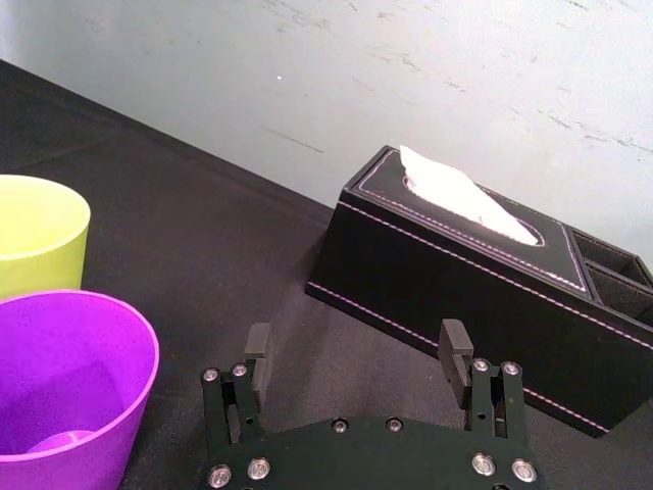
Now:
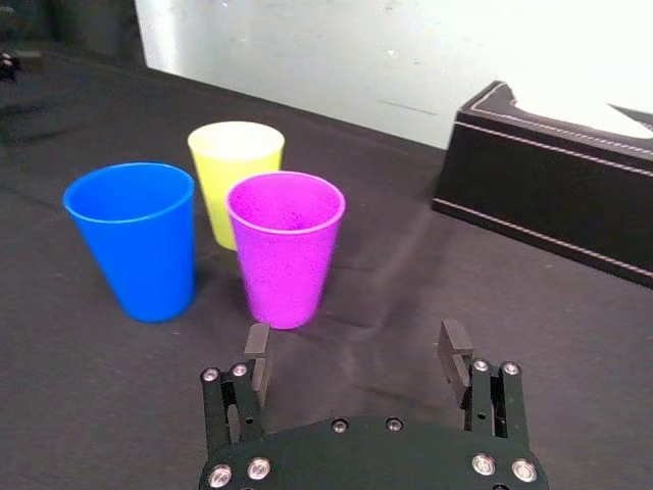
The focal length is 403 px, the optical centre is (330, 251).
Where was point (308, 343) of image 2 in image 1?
out of view
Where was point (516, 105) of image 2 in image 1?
[408, 186]
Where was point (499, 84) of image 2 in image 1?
[389, 150]
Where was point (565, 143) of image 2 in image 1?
[458, 248]
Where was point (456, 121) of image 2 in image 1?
[340, 201]
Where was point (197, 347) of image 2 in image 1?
out of view
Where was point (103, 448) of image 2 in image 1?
out of view
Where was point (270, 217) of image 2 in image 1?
[47, 354]
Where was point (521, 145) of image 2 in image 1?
[411, 241]
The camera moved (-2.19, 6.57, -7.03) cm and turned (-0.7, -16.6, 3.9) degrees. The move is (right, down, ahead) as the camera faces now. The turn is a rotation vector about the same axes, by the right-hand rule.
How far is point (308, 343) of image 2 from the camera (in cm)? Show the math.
Match in image 1: out of view, so can't triangulate
Depth by eye ≈ 24.4 cm
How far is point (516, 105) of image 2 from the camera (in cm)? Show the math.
Match in image 1: (408, 186)
Lens distortion: small
Corrected for the turn = (408, 186) rotated by (0.7, 16.6, -3.9) degrees = (535, 164)
Shift in y = 164 - 105 = 59 px
Pixels from centre = 164 - 251 = -87 px
Depth = (focal length · move down - pixels from centre · move ahead) / shift = (403 · 6.57 - (-87) · (-7.03)) / 59 = (2647.71 - 611.61) / 59 = 2036.1 / 59 = 34.5 cm
